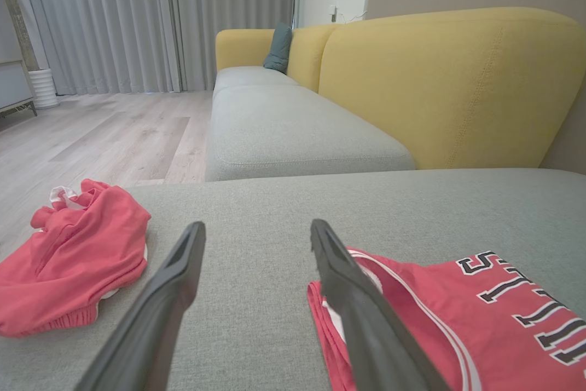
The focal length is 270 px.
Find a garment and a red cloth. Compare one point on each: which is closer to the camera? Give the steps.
Garment: pixel (500, 337), depth ≈ 19.5 cm
Red cloth: pixel (77, 260), depth ≈ 24.7 cm
Depths: 19.5 < 24.7
Closer to the camera: garment
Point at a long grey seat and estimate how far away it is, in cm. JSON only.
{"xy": [425, 217], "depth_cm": 36.4}
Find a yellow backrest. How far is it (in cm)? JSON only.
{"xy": [462, 78], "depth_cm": 60.5}
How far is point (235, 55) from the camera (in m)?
2.60
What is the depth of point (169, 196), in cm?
44.8
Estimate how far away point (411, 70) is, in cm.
77.4
